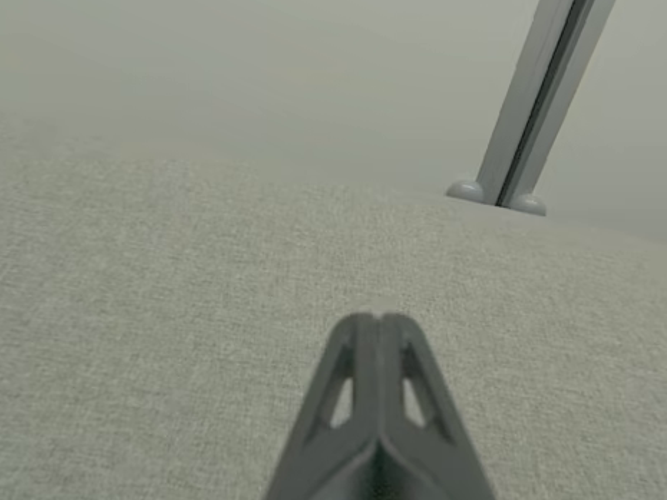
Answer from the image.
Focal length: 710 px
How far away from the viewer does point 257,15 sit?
26.9 in.
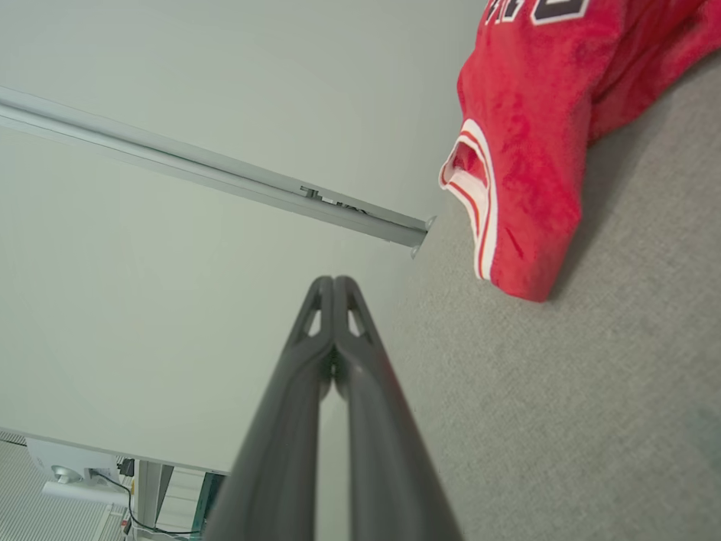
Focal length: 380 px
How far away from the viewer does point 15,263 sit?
29.4 in.
